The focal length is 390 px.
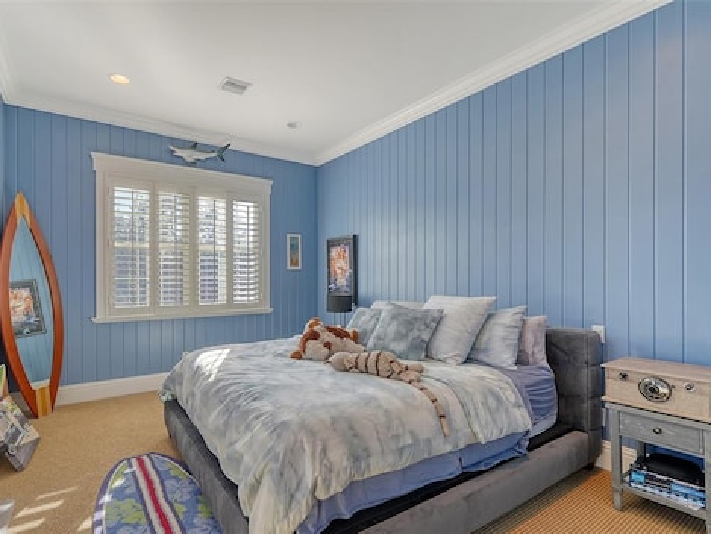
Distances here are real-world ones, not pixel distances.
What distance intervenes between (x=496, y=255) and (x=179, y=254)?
3184 millimetres

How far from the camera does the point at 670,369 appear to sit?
6.91ft

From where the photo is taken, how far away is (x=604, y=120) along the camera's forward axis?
263 centimetres

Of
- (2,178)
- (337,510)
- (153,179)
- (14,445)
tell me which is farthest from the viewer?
(153,179)

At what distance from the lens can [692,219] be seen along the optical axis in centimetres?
229

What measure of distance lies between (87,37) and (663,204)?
3.76 metres

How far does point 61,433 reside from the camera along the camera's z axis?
9.32ft

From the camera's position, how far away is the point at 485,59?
120 inches

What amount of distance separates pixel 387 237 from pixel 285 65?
196cm

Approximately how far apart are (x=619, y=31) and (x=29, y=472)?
452 centimetres

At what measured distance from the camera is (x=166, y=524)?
5.96ft

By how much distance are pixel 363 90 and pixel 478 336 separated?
7.48 feet

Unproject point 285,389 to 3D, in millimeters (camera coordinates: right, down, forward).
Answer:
(-341, 586, 1861)

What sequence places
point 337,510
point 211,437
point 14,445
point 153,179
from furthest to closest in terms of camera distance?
1. point 153,179
2. point 14,445
3. point 211,437
4. point 337,510

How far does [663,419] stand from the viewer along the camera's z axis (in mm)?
2015

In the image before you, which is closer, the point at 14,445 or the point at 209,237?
the point at 14,445

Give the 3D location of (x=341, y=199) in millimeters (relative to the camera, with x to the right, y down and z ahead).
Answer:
(-189, -841, 4897)

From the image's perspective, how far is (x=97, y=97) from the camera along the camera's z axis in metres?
3.39

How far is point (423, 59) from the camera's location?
2996 mm

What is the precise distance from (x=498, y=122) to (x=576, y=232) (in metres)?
1.07

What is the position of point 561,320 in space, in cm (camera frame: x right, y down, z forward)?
(140, 37, 282)

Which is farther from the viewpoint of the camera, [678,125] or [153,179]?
[153,179]

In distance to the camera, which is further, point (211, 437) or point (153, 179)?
point (153, 179)
